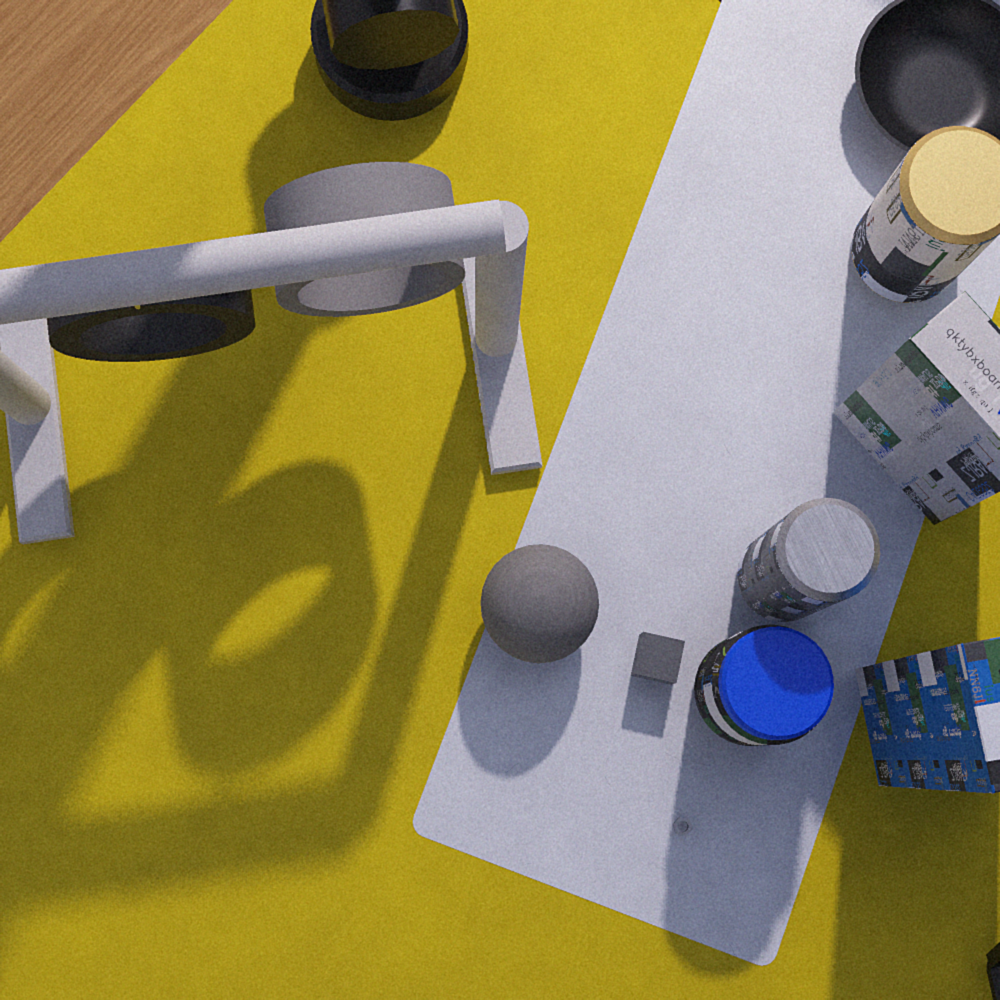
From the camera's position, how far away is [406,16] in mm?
881

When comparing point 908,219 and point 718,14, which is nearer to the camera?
point 908,219

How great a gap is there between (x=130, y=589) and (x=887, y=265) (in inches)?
18.70

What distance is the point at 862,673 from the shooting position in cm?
93.7

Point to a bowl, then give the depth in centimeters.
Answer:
[931, 68], 100.8 centimeters

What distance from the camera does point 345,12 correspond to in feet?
2.894

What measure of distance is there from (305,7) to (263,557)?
0.342 meters

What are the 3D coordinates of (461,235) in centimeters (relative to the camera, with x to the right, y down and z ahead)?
(-1.8, -12.2, 75.7)

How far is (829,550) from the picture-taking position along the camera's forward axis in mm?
829

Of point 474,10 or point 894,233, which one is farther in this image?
point 474,10

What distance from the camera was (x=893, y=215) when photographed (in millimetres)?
896

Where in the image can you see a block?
[657, 658]

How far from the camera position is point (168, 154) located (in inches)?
39.23

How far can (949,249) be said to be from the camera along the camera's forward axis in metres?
0.882

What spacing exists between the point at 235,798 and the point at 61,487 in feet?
0.675

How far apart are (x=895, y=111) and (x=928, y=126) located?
22 mm

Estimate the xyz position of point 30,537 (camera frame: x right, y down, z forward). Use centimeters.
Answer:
(-27.1, 2.2, 94.7)

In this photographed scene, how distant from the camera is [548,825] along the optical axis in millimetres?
938

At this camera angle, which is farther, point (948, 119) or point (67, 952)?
point (948, 119)
